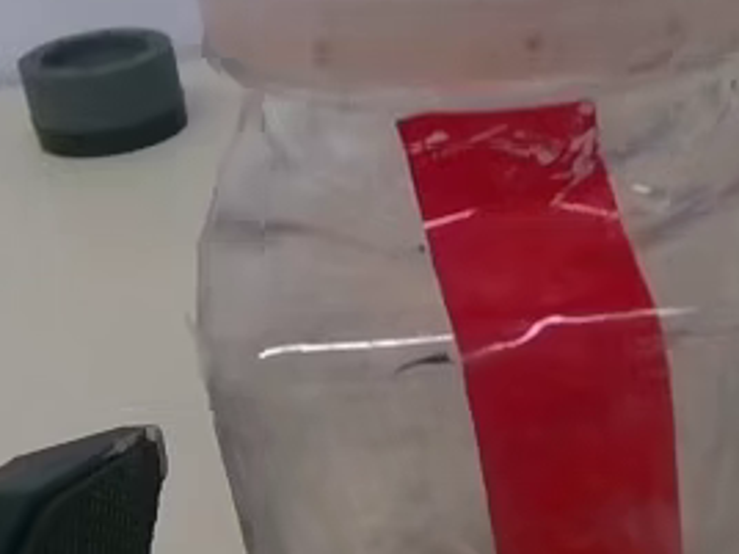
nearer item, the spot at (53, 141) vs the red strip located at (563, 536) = The red strip located at (563, 536).
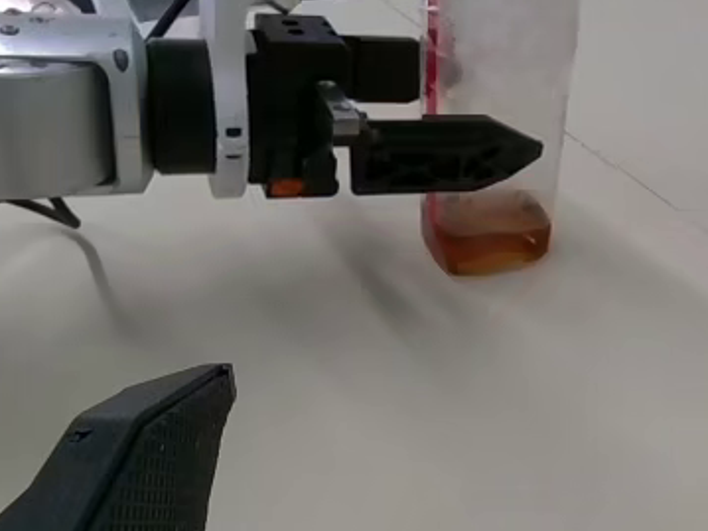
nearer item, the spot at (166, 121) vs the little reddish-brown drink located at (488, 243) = The spot at (166, 121).
